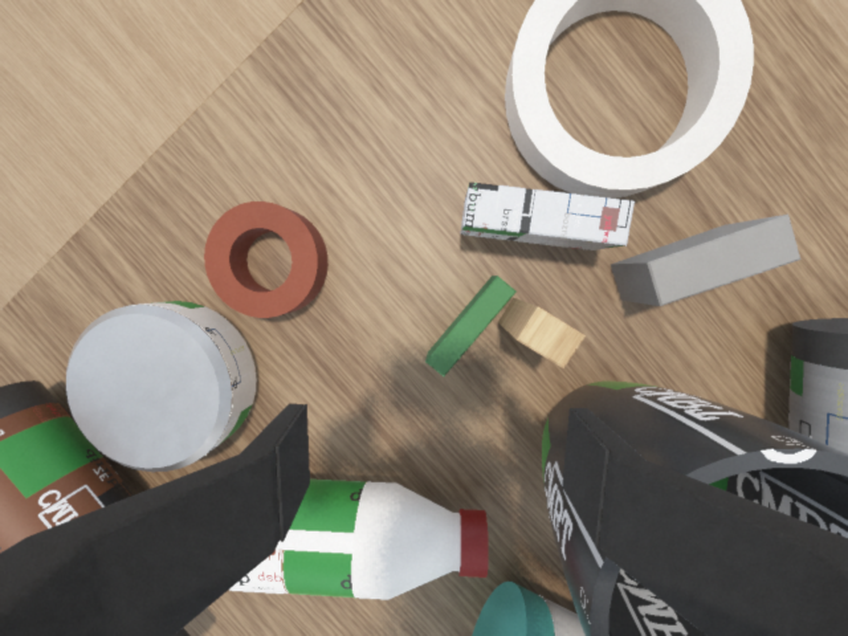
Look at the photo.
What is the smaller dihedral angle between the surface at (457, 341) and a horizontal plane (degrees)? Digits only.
0
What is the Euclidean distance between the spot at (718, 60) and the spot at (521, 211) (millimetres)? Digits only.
112
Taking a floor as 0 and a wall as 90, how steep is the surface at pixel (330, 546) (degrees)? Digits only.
24
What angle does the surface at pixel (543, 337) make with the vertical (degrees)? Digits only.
90
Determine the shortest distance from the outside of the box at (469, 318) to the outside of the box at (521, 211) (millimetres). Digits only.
19
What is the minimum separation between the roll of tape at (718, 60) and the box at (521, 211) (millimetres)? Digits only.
8
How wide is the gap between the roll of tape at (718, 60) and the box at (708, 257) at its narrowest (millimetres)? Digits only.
30
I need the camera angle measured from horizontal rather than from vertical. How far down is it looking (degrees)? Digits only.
83
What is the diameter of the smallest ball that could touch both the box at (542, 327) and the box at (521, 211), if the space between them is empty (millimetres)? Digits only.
29
